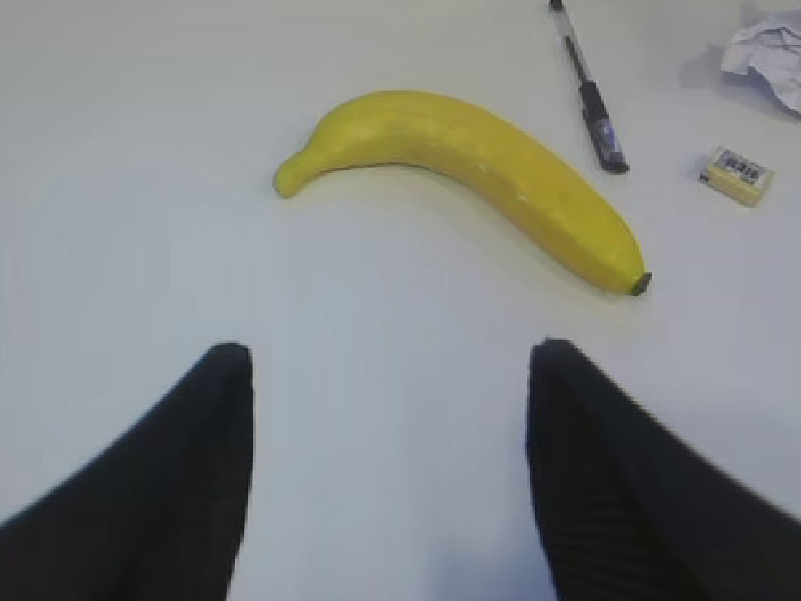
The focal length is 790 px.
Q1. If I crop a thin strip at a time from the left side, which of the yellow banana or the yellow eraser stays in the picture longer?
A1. the yellow eraser

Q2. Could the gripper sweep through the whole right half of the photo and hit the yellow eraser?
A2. yes

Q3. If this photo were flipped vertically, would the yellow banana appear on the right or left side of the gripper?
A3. right

